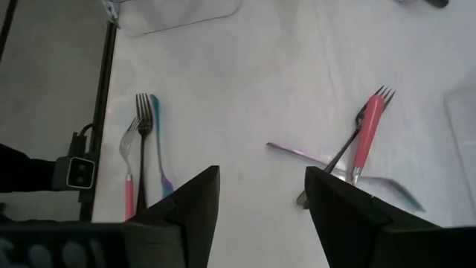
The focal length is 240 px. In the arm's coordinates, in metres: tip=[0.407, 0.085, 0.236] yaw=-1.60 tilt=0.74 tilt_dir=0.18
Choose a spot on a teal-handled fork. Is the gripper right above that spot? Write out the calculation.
Teal-handled fork: at (167, 186)
Spot straight below the gripper: (281, 208)
Offset right in the image ~ -0.164 m
Offset up in the image ~ 0.033 m
Image right, in the arm's axes = (cos(yaw), sin(yaw)) = (cos(-1.60), sin(-1.60)) = (-0.029, -1.000)
Image up, in the arm's axes = (-sin(yaw), cos(yaw)) = (1.000, -0.029)
Move = offset right * image right + offset up * image up = -0.164 * (-0.029, -1.000) + 0.033 * (1.000, -0.029) = (0.038, 0.163) m
Goal = tip + move = (0.407, 0.085) + (0.038, 0.163) = (0.445, 0.248) m
Distance to move = sqrt(0.038**2 + 0.163**2) = 0.167 m
Lined up (within 0.02 m)? 0.167 >= 0.02, so no
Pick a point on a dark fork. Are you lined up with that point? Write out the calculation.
Dark fork: at (143, 104)
Spot straight below the gripper: (281, 208)
Offset right in the image ~ -0.218 m
Offset up in the image ~ 0.169 m
Image right, in the arm's axes = (cos(yaw), sin(yaw)) = (cos(-1.60), sin(-1.60)) = (-0.029, -1.000)
Image up, in the arm's axes = (-sin(yaw), cos(yaw)) = (1.000, -0.029)
Move = offset right * image right + offset up * image up = -0.218 * (-0.029, -1.000) + 0.169 * (1.000, -0.029) = (0.175, 0.213) m
Goal = tip + move = (0.407, 0.085) + (0.175, 0.213) = (0.582, 0.298) m
Distance to move = sqrt(0.175**2 + 0.213**2) = 0.276 m
Lined up (within 0.02 m)? 0.276 >= 0.02, so no
